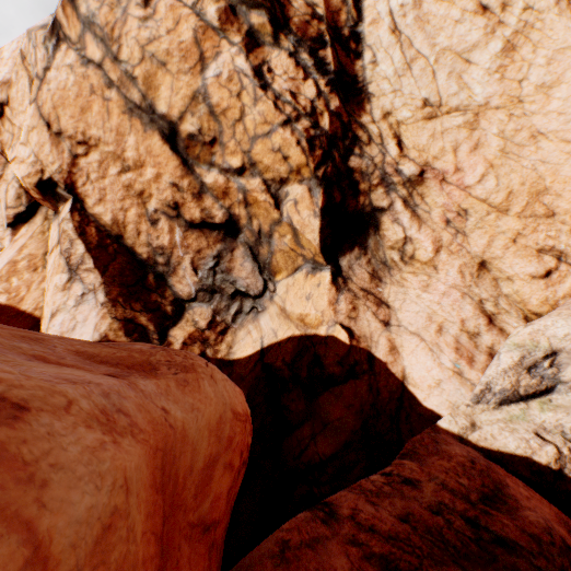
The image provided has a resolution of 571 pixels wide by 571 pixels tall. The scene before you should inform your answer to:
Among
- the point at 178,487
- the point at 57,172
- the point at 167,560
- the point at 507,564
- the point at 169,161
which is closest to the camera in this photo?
the point at 167,560

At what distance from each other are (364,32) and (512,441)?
16.5 meters

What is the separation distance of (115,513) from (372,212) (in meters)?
14.5

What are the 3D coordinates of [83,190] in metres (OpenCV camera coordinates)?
(-9.21, -4.28, 16.02)

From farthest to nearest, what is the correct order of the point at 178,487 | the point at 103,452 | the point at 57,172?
the point at 57,172
the point at 178,487
the point at 103,452

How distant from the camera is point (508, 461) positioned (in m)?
8.68

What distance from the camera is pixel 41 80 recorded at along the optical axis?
15.4 meters

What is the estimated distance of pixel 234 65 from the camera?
13386 millimetres

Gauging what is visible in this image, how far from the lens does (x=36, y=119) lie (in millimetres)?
15784

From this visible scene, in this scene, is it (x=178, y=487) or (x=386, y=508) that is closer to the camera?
(x=178, y=487)

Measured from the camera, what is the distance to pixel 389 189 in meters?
14.5

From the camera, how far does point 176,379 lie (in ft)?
18.5

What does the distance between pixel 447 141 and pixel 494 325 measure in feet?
25.2

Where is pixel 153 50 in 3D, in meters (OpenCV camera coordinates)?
(-5.09, -9.03, 13.76)

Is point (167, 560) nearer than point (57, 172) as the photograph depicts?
Yes

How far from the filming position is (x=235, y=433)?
6630 mm

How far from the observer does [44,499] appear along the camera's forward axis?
1763 millimetres

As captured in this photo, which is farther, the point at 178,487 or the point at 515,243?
the point at 515,243

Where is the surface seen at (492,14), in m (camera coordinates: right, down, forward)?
(8.67, -11.30, 15.12)

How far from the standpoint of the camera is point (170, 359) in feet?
20.6

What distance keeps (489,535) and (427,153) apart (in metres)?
13.2

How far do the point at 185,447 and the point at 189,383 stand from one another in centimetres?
132

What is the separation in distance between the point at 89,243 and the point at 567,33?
21704mm
